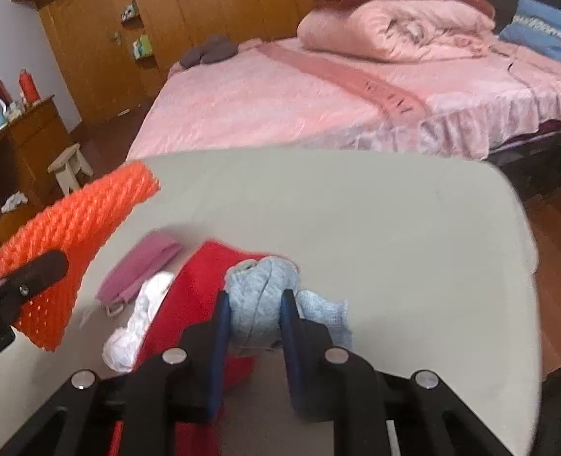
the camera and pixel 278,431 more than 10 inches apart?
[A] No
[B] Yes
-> A
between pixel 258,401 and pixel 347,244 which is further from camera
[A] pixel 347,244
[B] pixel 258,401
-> A
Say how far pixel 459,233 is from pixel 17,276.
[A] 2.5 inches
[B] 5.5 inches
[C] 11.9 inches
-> C
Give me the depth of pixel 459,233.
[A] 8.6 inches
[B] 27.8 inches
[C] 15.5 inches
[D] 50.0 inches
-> A
